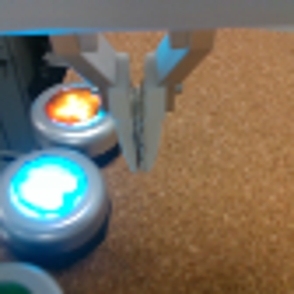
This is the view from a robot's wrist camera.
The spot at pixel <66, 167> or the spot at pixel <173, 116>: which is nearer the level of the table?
The spot at pixel <173, 116>.
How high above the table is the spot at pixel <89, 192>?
38 millimeters.
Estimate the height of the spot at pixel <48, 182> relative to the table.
45 millimeters.
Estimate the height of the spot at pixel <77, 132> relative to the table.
37 millimeters.
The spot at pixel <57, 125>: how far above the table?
39 millimeters.
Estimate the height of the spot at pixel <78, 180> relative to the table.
42 millimeters.
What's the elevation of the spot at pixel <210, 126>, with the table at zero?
0 millimeters.
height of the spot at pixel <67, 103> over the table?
42 millimeters.
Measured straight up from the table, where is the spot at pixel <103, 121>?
38 millimeters.
